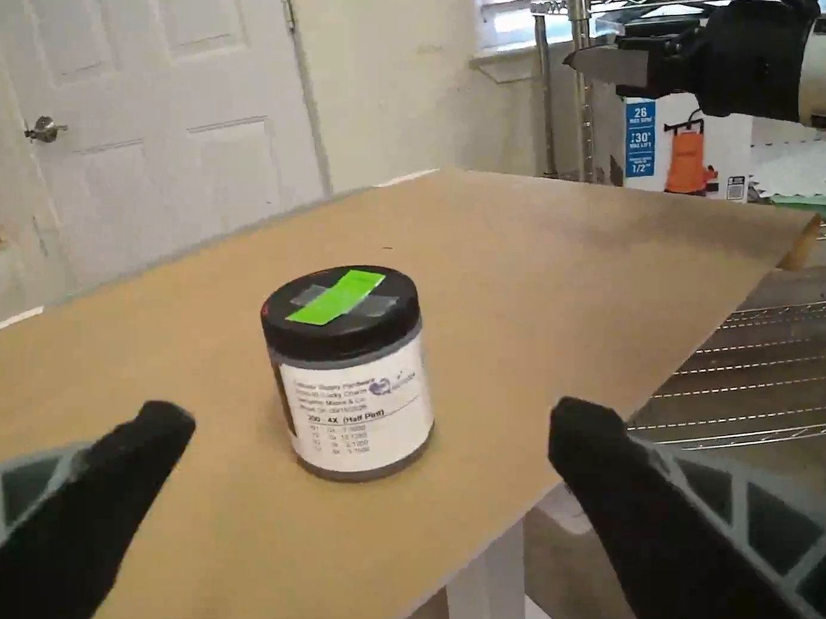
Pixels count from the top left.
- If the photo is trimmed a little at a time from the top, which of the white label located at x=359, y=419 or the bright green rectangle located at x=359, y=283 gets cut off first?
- the bright green rectangle
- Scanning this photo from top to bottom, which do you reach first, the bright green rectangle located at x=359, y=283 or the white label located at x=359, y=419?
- the bright green rectangle
